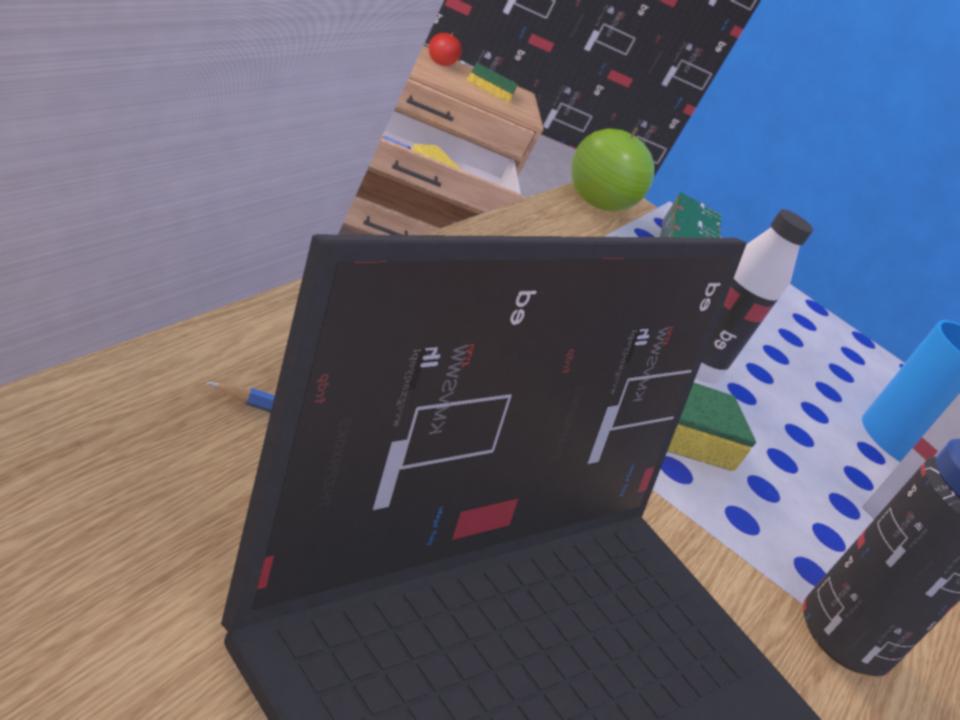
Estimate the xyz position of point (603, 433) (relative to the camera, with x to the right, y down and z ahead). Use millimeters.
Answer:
(70, 41, 644)

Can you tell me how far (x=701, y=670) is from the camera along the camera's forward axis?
0.628m

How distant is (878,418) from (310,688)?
65.5 cm

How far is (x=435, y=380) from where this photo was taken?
523 mm

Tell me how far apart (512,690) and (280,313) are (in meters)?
0.305

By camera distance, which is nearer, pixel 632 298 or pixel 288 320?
pixel 632 298

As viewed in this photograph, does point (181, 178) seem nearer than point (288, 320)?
No

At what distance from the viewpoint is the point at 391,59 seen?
1.268 meters

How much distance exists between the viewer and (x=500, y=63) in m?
3.773

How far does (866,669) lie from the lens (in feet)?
2.305

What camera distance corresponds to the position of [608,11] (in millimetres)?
3695

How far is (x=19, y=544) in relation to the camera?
0.508 metres

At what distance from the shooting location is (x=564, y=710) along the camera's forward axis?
55.8cm

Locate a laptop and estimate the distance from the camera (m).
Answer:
[487,489], 0.591 m

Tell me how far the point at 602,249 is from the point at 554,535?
184mm

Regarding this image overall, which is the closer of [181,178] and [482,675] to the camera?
[482,675]

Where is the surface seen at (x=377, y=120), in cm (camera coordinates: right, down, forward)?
(-12.0, -28.0, 133.3)

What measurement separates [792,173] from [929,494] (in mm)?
816
